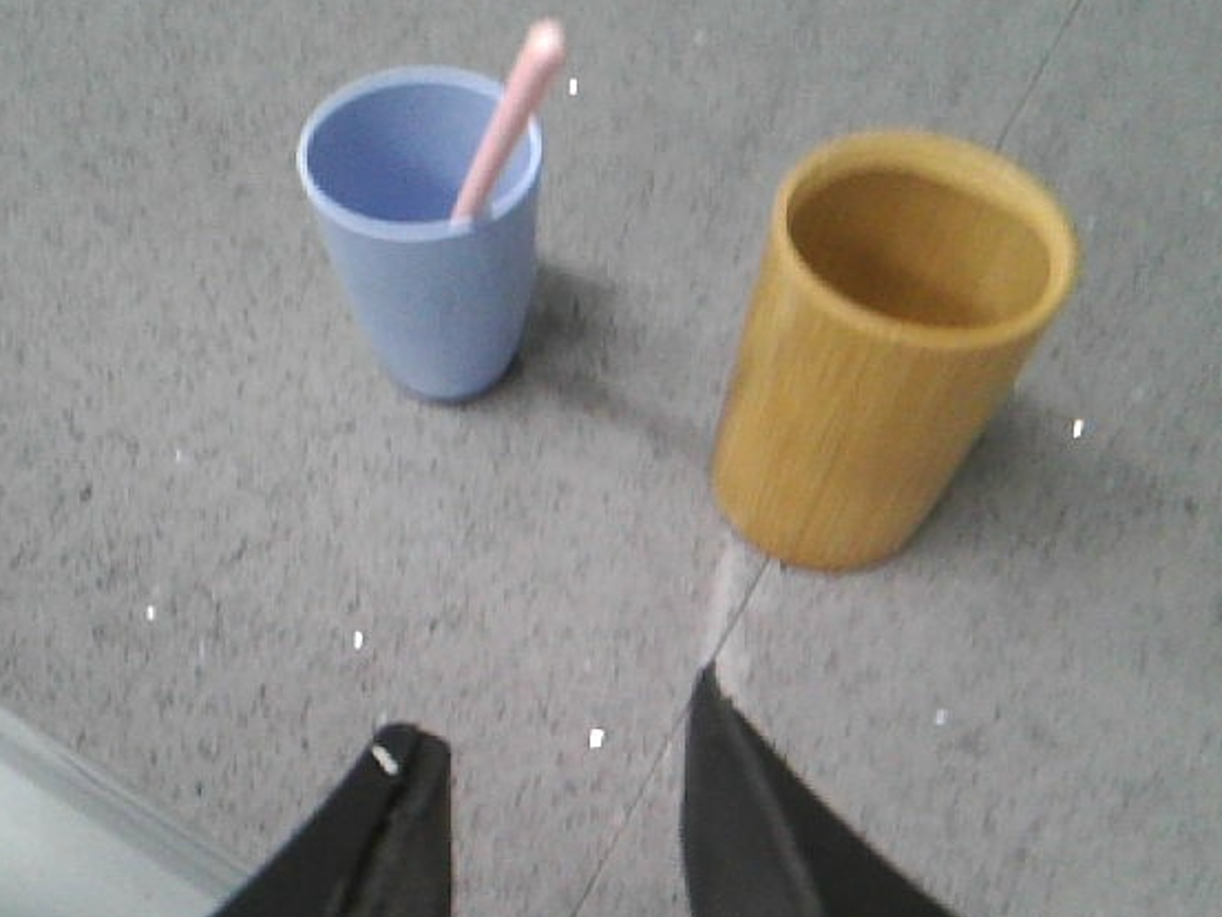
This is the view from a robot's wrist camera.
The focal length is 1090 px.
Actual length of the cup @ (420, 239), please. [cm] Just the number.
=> 11.4
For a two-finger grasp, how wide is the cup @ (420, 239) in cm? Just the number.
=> 7.0
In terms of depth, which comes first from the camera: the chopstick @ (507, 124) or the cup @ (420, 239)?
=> chopstick
